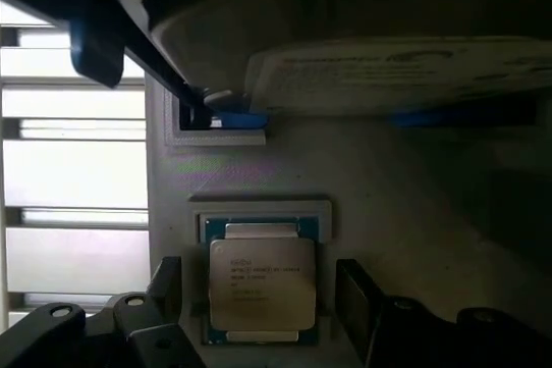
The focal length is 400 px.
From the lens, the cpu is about 15.9 cm away.
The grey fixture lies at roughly 15.9 cm from the camera.
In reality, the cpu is 4.2 cm wide.
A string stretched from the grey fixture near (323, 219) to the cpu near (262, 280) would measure 3.4 cm.
